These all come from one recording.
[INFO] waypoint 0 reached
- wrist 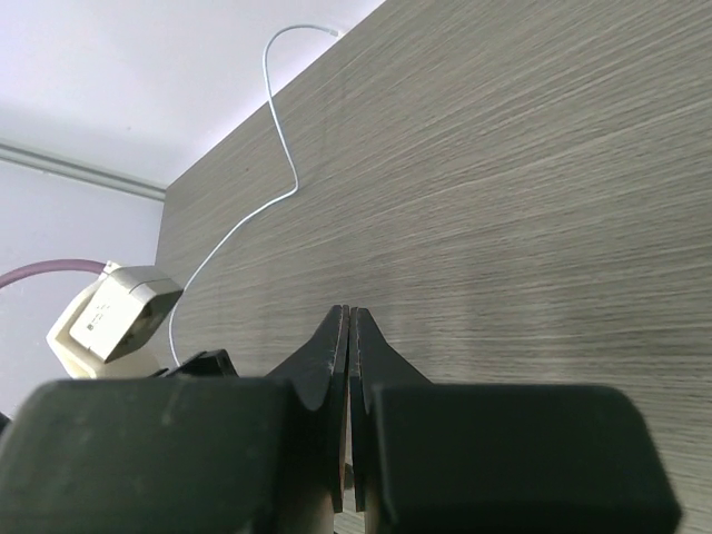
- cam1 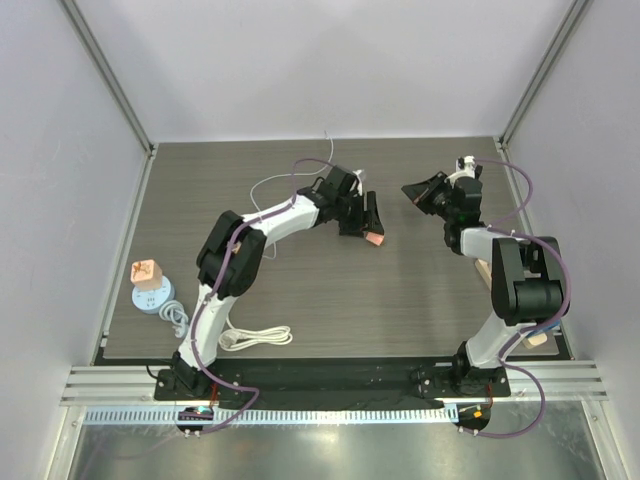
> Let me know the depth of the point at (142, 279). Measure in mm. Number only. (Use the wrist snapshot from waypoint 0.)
215
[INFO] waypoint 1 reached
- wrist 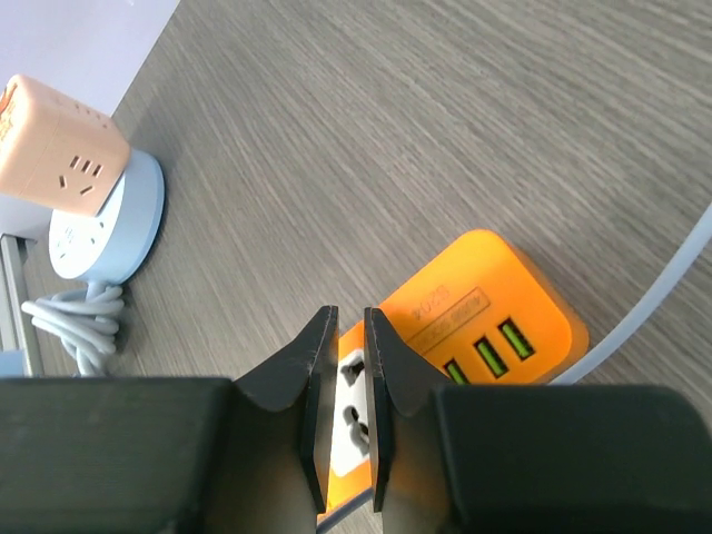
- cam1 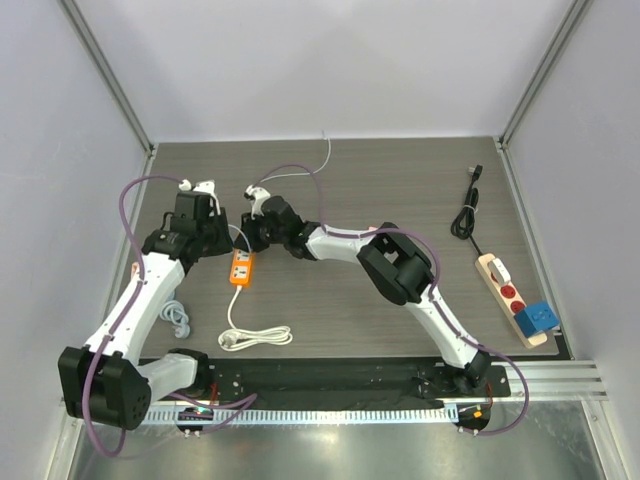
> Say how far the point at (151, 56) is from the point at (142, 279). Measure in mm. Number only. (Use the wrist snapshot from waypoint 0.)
380
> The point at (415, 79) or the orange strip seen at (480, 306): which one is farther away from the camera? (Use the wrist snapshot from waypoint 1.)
point at (415, 79)
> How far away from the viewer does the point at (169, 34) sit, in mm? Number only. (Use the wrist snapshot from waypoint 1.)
327
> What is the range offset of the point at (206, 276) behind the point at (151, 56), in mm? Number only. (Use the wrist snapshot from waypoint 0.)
119
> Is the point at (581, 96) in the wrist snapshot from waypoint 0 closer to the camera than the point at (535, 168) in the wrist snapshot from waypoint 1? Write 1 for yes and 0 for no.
0
